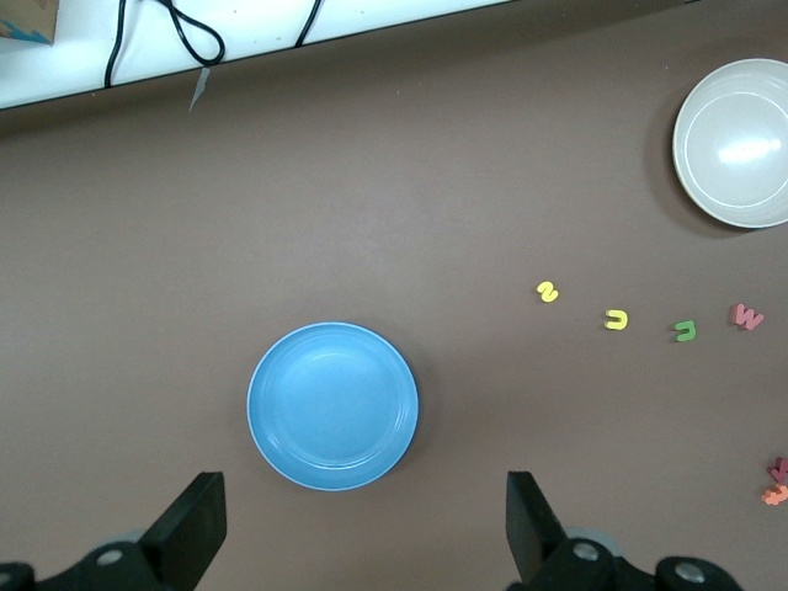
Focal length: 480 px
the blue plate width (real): 198 mm
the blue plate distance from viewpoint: 568 mm
